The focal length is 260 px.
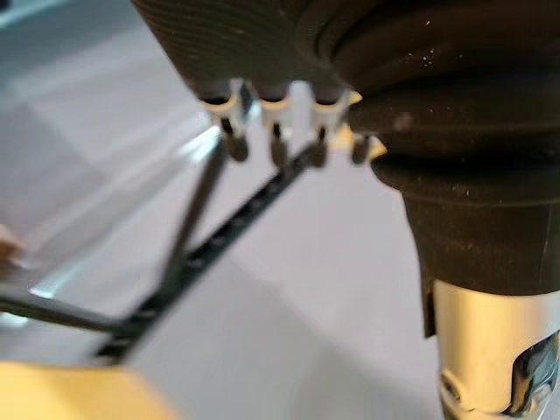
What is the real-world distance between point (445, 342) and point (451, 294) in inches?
0.66

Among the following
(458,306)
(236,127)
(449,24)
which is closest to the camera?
(449,24)

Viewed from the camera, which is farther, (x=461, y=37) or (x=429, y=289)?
(x=429, y=289)

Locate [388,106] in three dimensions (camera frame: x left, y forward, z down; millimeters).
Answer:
(-19, 49, -21)

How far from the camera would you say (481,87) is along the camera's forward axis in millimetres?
40

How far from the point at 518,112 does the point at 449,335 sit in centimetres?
5.4

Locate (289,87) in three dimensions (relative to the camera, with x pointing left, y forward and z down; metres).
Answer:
(-0.001, 0.104, -0.051)

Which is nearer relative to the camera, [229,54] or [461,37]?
[461,37]

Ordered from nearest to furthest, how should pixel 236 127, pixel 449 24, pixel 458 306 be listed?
1. pixel 449 24
2. pixel 458 306
3. pixel 236 127

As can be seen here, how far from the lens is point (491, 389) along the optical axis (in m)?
0.07

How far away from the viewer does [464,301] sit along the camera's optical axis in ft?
0.20

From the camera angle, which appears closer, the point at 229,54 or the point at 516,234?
the point at 516,234

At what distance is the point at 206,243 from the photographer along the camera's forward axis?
45.3 cm

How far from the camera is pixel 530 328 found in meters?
0.05

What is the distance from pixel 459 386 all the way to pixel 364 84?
80 millimetres

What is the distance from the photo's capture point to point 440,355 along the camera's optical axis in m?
0.07

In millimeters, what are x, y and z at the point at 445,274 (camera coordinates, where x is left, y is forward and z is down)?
(-36, 60, 13)

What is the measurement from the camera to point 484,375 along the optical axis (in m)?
0.07

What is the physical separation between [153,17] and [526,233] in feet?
0.30

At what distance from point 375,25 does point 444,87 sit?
1.5 centimetres

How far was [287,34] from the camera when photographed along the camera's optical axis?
0.06 metres

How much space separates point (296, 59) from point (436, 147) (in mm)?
45

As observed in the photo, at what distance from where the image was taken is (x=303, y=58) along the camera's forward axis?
0.227 ft
